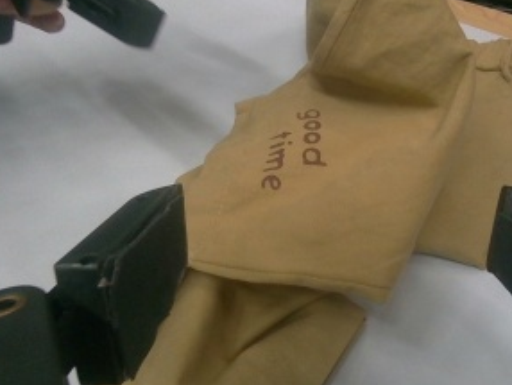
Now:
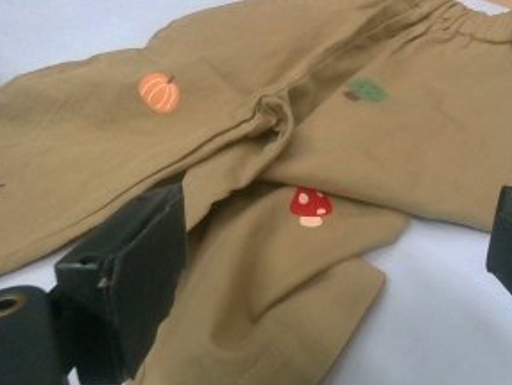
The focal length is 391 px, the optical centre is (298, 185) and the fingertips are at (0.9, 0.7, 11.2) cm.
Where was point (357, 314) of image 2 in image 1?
[334, 353]
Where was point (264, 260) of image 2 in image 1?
[239, 299]
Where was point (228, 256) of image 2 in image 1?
[199, 298]
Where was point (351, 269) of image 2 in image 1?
[330, 305]
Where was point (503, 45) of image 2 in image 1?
[492, 73]
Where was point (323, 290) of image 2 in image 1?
[300, 329]
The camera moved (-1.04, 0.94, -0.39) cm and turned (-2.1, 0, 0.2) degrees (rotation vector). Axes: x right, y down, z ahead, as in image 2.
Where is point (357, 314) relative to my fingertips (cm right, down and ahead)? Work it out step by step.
Match in image 1: (334, 353)
Lens distortion: small
Corrected for the turn = (334, 353) rotated by (2.1, 0, -0.2) degrees = (334, 336)
Shift in x = 334 - 357 = -23 px
Pixels from centre = 334 - 298 = 36 px
Depth = (focal length · move right - pixels from centre · move ahead) / shift = (391 · (-1.04) - 36 · (-0.39)) / (-23) = (-406.64 - (-14.04)) / (-23) = -392.6 / (-23) = 17.1 cm
Right of the camera = (x - centre x) · depth / focal length = (357 - 298) · 17.1 / 391 = 2.6 cm
Down from the camera = (y - centre y) · depth / focal length = (314 - 185) · 17.1 / 391 = 5.6 cm
From the fingertips = (right, down, depth) - fingertips = (2.6, 5.6, 17.1) - (0.9, 0.7, 11.2) = (1.7, 4.9, 5.9) cm
Is that point where the fingertips would close? no
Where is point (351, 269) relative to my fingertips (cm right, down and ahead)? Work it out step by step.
Match in image 1: (330, 305)
Lens distortion: small
Corrected for the turn = (330, 305) rotated by (2.1, 0, -0.2) degrees = (330, 289)
Shift in x = 330 - 351 = -21 px
Pixels from centre = 330 - 298 = 32 px
Depth = (focal length · move right - pixels from centre · move ahead) / shift = (391 · (-1.04) - 32 · (-0.39)) / (-21) = (-406.64 - (-12.48)) / (-21) = -394.16 / (-21) = 18.8 cm
Right of the camera = (x - centre x) · depth / focal length = (351 - 298) · 18.8 / 391 = 2.5 cm
Down from the camera = (y - centre y) · depth / focal length = (269 - 185) · 18.8 / 391 = 4.0 cm
From the fingertips = (right, down, depth) - fingertips = (2.5, 4.0, 18.8) - (0.9, 0.7, 11.2) = (1.6, 3.3, 7.6) cm
Is that point where the fingertips would close? no
